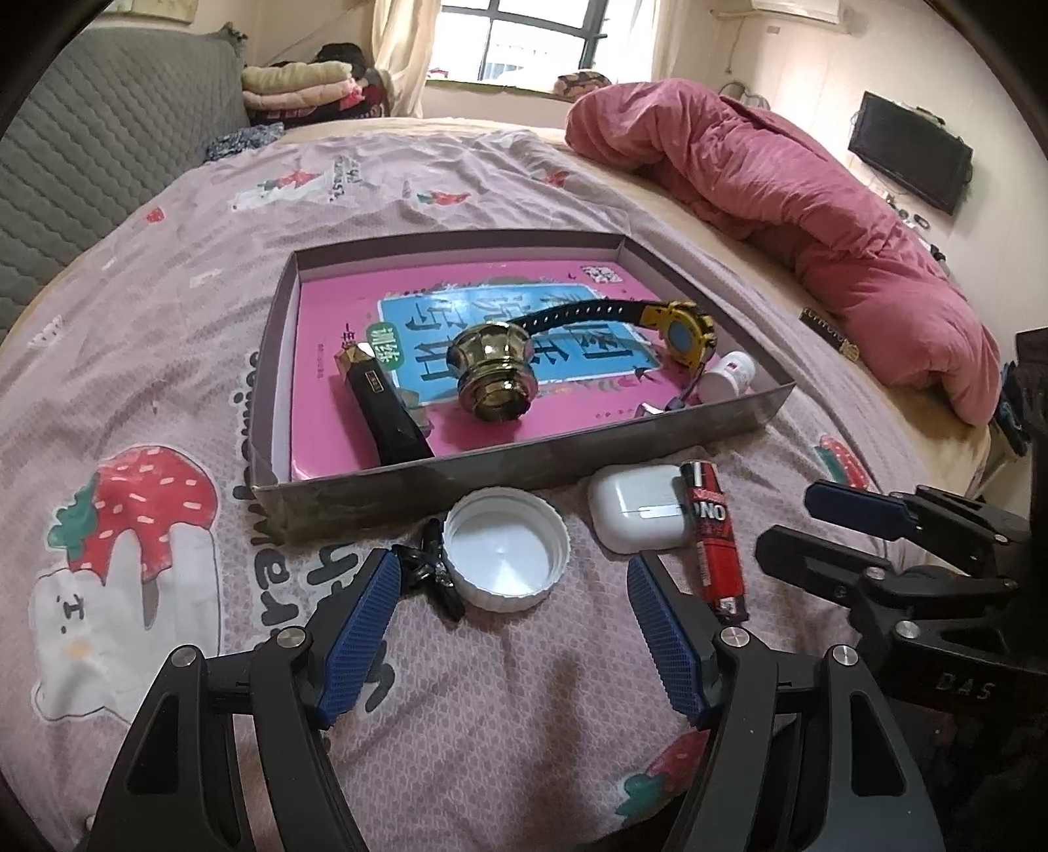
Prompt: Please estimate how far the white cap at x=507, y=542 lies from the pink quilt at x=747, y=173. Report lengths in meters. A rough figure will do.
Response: Approx. 0.77 m.

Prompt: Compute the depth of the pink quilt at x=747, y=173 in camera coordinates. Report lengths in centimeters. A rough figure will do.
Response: Approx. 52 cm.

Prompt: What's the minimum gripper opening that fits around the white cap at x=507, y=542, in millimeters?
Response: Approx. 48 mm.

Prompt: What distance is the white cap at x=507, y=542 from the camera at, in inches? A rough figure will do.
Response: Approx. 6 in.

